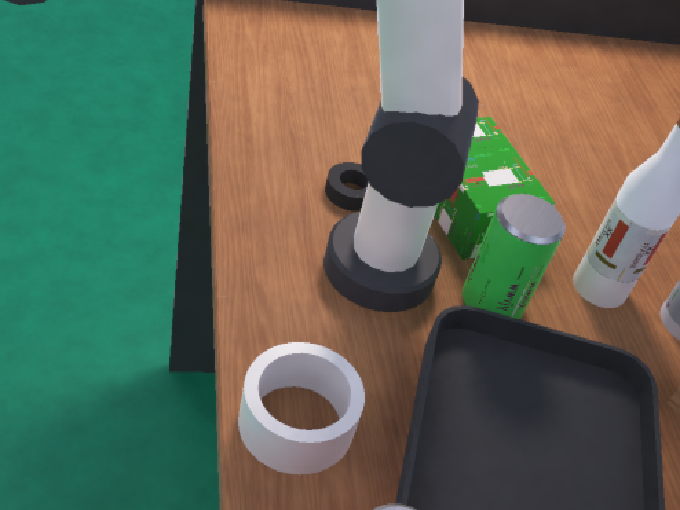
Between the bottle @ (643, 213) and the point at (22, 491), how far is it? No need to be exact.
1211 millimeters

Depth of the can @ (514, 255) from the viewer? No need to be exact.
795 millimeters

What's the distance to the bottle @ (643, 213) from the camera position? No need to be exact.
822 millimeters

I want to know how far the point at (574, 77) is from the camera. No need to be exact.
1226 millimeters

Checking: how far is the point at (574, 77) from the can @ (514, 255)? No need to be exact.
526 millimeters

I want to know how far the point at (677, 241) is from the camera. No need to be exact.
1012 millimeters

